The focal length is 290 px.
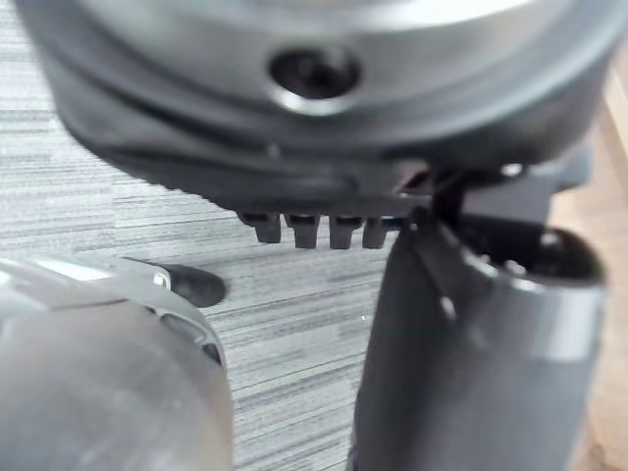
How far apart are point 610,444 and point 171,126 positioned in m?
1.043

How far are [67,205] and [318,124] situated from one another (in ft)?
2.023

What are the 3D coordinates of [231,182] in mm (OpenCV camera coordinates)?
(-20, -15, 61)

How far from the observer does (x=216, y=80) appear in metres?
0.043

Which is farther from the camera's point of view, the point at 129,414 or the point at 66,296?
the point at 66,296

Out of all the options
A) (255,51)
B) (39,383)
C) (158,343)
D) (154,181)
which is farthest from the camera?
(158,343)

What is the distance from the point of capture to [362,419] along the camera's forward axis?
73 millimetres

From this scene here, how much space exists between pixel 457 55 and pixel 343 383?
64.2cm

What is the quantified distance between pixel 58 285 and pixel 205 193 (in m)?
0.163

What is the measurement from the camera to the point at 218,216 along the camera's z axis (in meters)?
0.564

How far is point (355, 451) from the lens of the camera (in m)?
0.076

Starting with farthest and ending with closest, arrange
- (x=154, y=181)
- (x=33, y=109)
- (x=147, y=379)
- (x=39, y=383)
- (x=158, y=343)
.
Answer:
(x=33, y=109)
(x=158, y=343)
(x=147, y=379)
(x=39, y=383)
(x=154, y=181)

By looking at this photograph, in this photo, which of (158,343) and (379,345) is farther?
(158,343)

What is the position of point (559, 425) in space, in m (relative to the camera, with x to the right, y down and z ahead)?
(0.036, 0.027, 0.045)

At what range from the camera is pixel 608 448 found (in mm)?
676

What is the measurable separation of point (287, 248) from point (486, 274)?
1.855 feet

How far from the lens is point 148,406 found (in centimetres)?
10.4

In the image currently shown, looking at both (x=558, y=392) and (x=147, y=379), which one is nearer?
(x=558, y=392)

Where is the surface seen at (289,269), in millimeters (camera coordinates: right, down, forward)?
(-75, 35, 599)

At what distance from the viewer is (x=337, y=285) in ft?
2.067

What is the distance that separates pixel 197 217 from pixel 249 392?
1.124ft

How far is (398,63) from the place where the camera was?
0.042 metres

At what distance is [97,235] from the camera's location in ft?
1.618
